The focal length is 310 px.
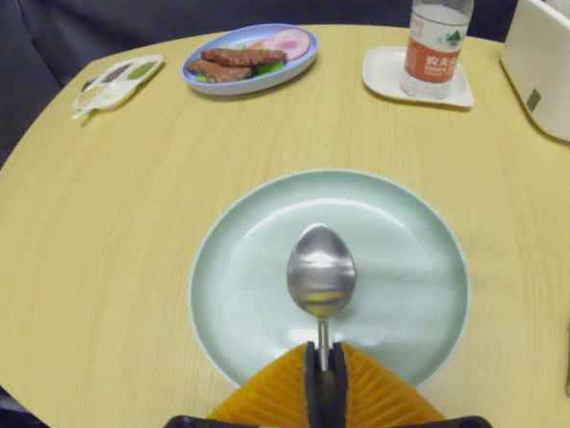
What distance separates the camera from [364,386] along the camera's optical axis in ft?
0.31

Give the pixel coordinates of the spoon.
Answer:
(320, 271)

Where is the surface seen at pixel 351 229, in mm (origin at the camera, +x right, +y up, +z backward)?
(53, -14, -245)

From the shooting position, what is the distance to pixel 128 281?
260 millimetres

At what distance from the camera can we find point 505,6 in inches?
14.91

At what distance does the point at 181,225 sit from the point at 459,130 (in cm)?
31.2

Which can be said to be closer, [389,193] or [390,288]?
[390,288]

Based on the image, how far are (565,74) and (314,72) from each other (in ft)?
1.06

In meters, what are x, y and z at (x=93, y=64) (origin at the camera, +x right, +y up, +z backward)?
(-0.512, 0.425, -0.587)

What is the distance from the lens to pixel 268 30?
433 millimetres

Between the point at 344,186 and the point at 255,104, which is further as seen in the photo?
the point at 255,104

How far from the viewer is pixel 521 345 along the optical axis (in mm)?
170

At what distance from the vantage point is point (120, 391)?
0.20 m

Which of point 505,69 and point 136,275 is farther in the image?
point 505,69

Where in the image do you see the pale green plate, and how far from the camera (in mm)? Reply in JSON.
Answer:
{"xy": [246, 243], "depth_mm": 250}

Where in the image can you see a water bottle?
(439, 22)

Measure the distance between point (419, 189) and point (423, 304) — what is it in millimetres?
122

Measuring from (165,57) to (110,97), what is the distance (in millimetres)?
154

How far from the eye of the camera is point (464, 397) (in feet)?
0.52

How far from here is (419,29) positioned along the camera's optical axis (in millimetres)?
242

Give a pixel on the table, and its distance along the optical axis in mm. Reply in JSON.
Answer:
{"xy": [90, 243], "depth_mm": 292}
